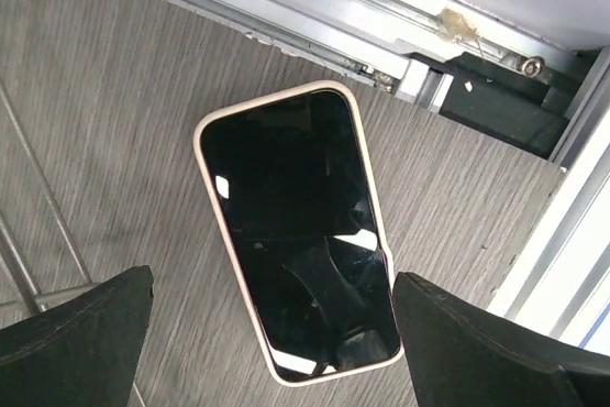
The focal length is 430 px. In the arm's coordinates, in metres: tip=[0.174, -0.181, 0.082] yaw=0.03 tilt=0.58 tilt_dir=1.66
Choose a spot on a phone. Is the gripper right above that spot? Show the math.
Phone: at (298, 229)
Where the gripper would land: (277, 228)
Gap right in the image: about 0.010 m
Gap up in the image: about 0.000 m
Image right, in the arm's axes = (cos(yaw), sin(yaw)) = (cos(0.03), sin(0.03)) = (1.000, 0.030)
Image up, in the arm's axes = (-sin(yaw), cos(yaw)) = (-0.030, 1.000)
Move = gap right * image right + gap up * image up = 0.010 * (1.000, 0.030) + 0.000 * (-0.030, 1.000) = (0.010, 0.000) m
New position = tip + move = (0.174, -0.181) + (0.010, 0.000) = (0.184, -0.181) m
Length of the move = sqrt(0.010^2 + 0.000^2) = 0.010 m
Lined up (within 0.02 m)? 0.010 < 0.02, so yes
